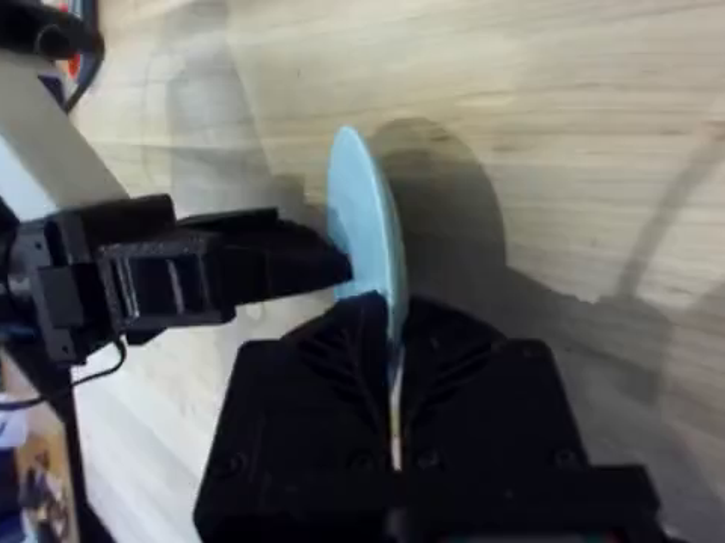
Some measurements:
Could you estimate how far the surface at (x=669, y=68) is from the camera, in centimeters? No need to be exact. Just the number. 15
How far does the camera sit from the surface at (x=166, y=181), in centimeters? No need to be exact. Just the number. 43
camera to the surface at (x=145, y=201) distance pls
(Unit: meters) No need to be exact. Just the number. 0.27
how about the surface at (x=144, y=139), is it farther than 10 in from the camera Yes
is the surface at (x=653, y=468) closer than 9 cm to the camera No
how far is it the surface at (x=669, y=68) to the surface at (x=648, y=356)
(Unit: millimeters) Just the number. 87
